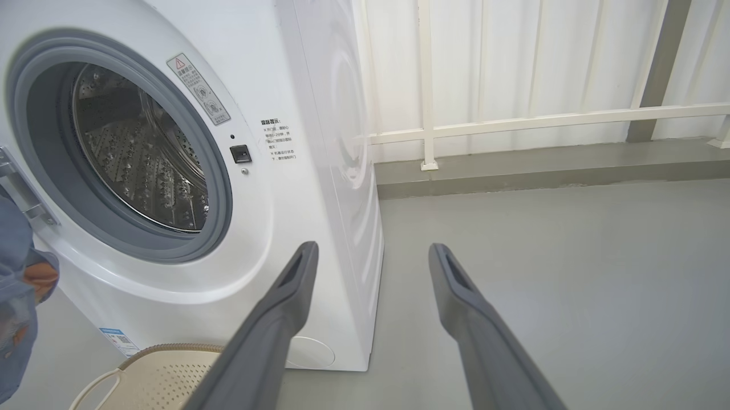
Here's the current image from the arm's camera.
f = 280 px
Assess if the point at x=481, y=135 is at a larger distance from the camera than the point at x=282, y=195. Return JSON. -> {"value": true}
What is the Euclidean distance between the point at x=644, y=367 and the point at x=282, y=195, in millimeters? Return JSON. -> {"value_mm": 660}
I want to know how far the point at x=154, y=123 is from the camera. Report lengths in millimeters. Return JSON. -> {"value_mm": 618}
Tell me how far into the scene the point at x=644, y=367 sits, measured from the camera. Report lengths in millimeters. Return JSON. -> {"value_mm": 452}
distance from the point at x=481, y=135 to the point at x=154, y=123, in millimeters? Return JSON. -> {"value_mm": 1118}
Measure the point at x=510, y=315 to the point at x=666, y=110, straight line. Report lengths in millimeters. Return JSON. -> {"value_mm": 989}
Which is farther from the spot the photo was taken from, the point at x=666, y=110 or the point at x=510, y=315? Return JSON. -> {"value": "point at x=666, y=110"}
